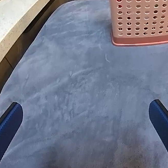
### How much farther from the viewer is the blue-grey cloth at (97, 84) than the surface at (115, 147)? Tell me briefly.
by 7.4 centimeters

### Estimate the true distance between the blue-grey cloth at (97, 84) and the pink perforated utensil holder at (150, 15). Tell me briefly.
They're about 17.9 centimeters apart.

### how far between the surface at (23, 67) and the surface at (159, 29)
Tell me briefly.
They're about 33.8 centimeters apart.

### Let me know the depth of the pink perforated utensil holder at (150, 15). Tell me briefly.
The camera is 28.1 centimeters from the pink perforated utensil holder at (150, 15).

### Identify whichever of the surface at (23, 67) and the surface at (148, 22) lies farther from the camera. Tell me briefly.
It's the surface at (23, 67).

